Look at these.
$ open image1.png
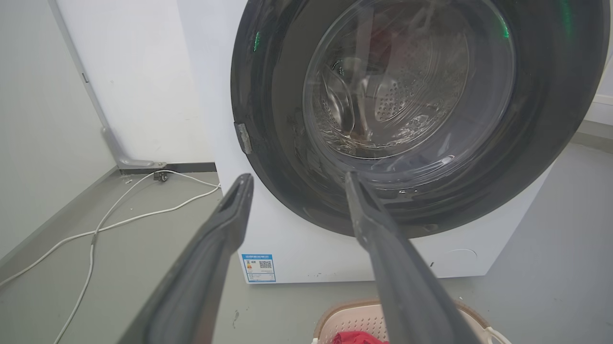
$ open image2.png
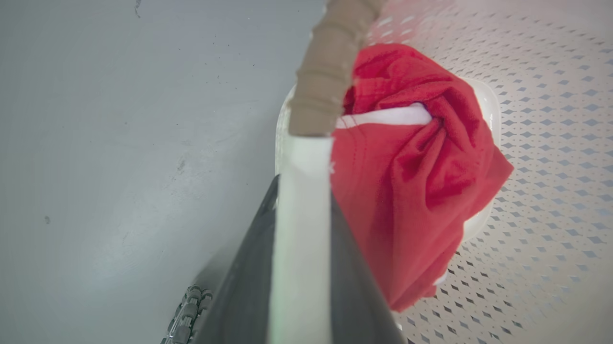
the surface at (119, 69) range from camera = 40.9 centimetres
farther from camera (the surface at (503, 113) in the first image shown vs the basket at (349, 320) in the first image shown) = the basket at (349, 320) in the first image shown
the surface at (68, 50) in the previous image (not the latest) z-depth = 80.9 centimetres
